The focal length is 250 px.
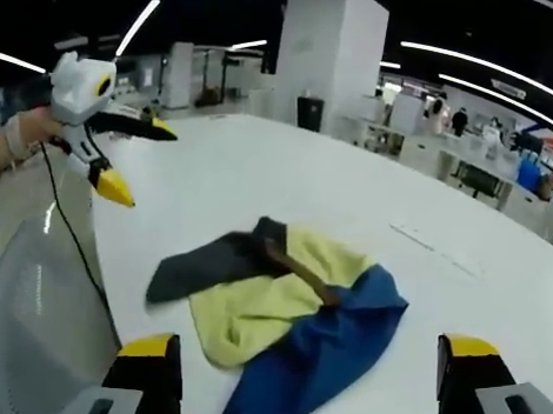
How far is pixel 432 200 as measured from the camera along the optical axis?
2.369 ft

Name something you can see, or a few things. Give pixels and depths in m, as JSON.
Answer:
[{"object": "garment", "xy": [285, 299], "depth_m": 0.305}]

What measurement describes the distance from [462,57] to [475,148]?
3.35m

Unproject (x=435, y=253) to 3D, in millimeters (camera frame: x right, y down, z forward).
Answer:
(347, 97, 458)

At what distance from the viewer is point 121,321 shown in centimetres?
26.8

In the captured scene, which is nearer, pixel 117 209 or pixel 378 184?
pixel 117 209

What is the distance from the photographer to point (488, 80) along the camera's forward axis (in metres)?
3.85

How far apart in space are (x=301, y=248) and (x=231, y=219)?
7.83 inches

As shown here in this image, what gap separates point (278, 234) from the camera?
37.7 cm

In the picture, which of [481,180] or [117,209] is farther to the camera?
[481,180]

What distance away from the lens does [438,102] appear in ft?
11.59

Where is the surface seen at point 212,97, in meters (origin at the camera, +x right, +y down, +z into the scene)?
(-1.811, -3.011, 6.222)

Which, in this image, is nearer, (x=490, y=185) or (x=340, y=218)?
(x=340, y=218)

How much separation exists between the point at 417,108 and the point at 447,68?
16.045 ft

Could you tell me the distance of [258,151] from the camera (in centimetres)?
97.9

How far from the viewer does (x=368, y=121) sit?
98.59 inches

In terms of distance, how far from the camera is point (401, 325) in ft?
0.97

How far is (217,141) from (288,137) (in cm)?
38.6
